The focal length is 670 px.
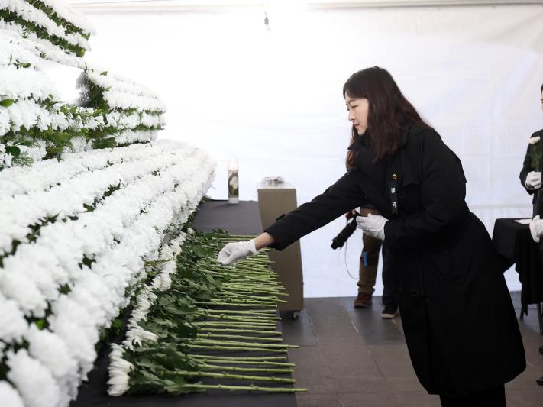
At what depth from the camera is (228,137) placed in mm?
6817

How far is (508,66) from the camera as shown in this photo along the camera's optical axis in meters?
6.73

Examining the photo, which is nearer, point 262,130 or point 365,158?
point 365,158

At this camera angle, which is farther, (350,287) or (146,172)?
(350,287)

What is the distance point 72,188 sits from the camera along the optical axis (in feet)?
5.43

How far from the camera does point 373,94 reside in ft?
8.77

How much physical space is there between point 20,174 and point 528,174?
4.85m

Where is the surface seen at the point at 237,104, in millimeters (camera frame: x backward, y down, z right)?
(-6772, -996, -347)

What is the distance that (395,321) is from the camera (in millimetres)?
6294

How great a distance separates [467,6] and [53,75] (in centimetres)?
538

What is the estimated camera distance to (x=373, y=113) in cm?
267

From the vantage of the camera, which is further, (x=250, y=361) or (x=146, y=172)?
(x=146, y=172)

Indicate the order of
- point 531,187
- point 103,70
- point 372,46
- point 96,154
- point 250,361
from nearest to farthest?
point 250,361, point 96,154, point 103,70, point 531,187, point 372,46

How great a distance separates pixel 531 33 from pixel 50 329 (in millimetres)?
6572

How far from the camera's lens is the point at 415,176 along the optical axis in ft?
8.65

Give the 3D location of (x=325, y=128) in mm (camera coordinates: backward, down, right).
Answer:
(-6804, -762, 552)

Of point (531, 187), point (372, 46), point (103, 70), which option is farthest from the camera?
point (372, 46)

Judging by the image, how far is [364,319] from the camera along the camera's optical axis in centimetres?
635

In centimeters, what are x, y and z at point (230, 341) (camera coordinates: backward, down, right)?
(-201, 41, -12)

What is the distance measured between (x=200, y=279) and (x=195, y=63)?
4.50m

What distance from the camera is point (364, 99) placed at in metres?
2.69

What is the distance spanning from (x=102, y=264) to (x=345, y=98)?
61.4 inches

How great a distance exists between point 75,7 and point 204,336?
16.6 feet
